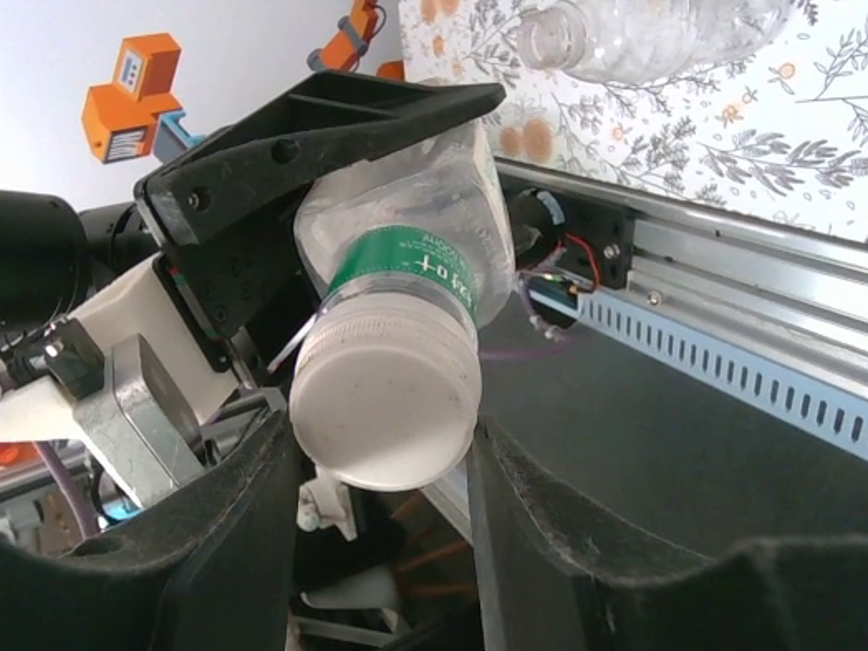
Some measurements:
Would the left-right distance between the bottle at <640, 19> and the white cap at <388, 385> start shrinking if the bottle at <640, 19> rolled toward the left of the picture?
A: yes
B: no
A
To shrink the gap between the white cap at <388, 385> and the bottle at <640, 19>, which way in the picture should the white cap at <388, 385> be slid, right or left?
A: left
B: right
B
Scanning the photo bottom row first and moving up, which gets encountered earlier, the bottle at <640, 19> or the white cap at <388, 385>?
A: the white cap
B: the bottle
A
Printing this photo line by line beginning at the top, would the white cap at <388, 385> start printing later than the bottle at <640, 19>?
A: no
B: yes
B
